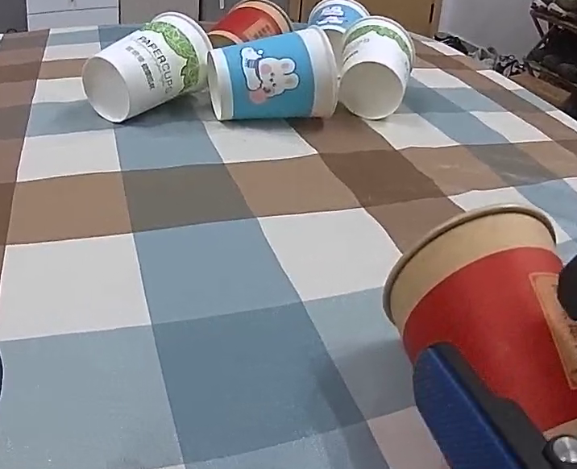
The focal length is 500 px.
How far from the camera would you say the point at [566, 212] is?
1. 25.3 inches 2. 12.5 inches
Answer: 2. 12.5 inches
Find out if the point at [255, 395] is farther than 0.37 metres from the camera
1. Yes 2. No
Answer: 2. No
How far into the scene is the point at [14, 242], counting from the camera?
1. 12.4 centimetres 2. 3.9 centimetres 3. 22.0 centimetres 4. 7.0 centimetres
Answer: 3. 22.0 centimetres
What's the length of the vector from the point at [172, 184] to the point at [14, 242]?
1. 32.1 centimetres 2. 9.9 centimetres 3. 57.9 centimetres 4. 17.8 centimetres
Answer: 2. 9.9 centimetres
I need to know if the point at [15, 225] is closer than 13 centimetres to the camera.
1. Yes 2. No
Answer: 2. No
